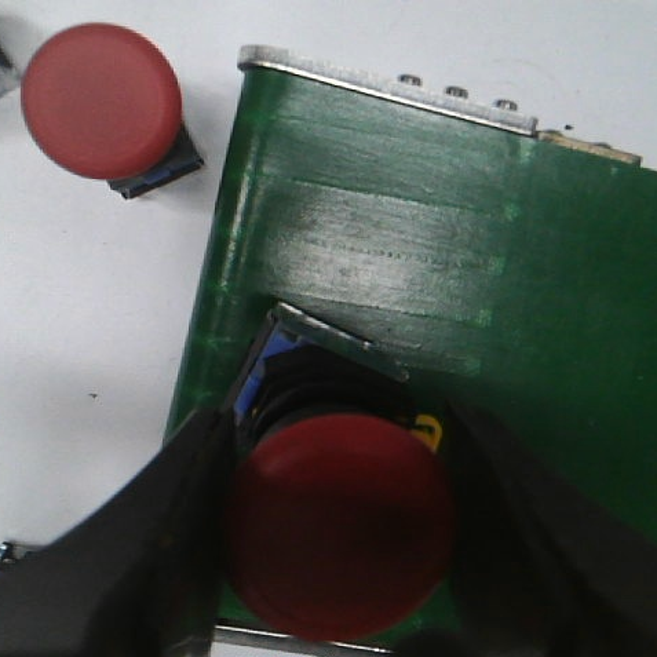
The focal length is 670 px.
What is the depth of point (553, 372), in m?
0.194
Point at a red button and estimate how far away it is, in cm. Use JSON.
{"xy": [101, 90], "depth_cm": 16.8}
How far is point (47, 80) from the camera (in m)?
0.167
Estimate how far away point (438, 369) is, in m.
0.190
